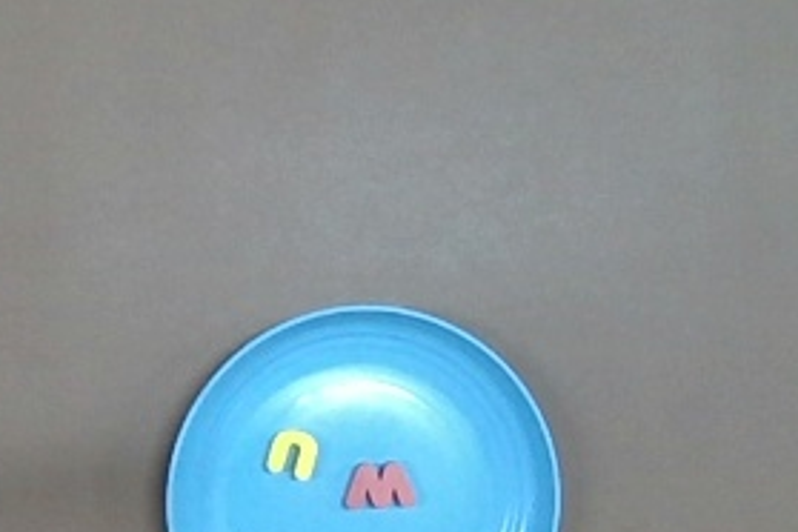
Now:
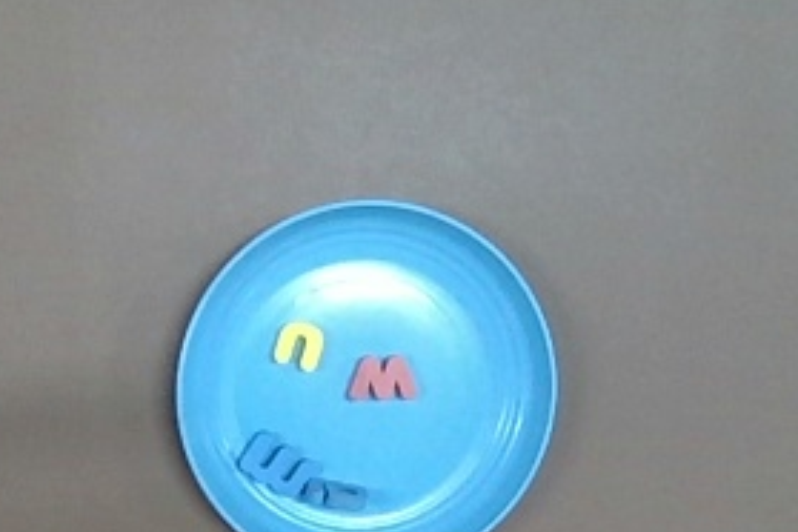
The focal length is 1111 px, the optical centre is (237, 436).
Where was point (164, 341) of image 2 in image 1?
[154, 450]
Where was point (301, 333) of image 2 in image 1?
[295, 441]
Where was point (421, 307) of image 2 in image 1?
[418, 411]
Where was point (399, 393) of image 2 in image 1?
[396, 500]
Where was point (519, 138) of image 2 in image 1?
[512, 238]
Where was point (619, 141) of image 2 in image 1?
[615, 239]
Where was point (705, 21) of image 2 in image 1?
[698, 116]
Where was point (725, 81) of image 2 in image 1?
[721, 176]
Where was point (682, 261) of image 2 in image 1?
[685, 359]
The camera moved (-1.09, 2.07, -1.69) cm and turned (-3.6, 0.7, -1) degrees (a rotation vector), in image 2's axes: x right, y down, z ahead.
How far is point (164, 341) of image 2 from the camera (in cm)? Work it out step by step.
Same point in image 1: (154, 450)
Lens distortion: small
With the camera's turn undone = (154, 450) rotated by (3.6, -0.7, 1) degrees = (141, 379)
Parallax in y = 379 - 341 = 38 px
Pixels from centre = 379 - 436 = -57 px
Depth = (focal length × move down - pixels from centre × move ahead) / parallax = (1111 × 2.07 - (-57) × (-1.69)) / 38 = (2299.77 - 96.33) / 38 = 2203.44 / 38 = 58.0 cm
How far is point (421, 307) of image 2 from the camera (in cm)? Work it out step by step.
Same point in image 1: (418, 411)
Lens distortion: small
With the camera's turn undone = (418, 411) rotated by (3.6, -0.7, 1) degrees = (406, 344)
Parallax in y = 344 - 307 = 37 px
Pixels from centre = 344 - 436 = -92 px
Depth = (focal length × move down - pixels from centre × move ahead) / parallax = (1111 × 2.07 - (-92) × (-1.69)) / 37 = (2299.77 - 155.48) / 37 = 2144.29 / 37 = 58.0 cm
